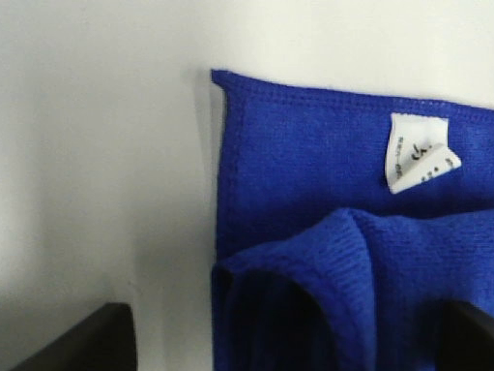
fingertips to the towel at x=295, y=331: 1 cm.
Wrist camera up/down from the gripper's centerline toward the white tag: Up.
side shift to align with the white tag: Right: 4 cm.
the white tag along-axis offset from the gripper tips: 3 cm.
